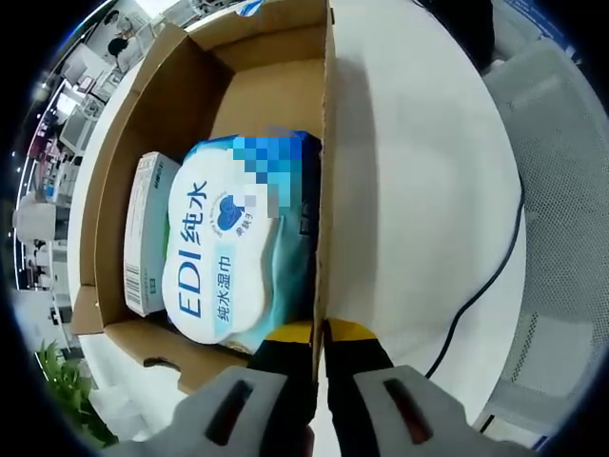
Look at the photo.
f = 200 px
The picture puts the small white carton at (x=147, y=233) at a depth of 10.0 centimeters.
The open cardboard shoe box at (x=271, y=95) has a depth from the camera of 16.1 centimeters.
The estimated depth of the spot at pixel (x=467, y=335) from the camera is 11.6 centimeters.
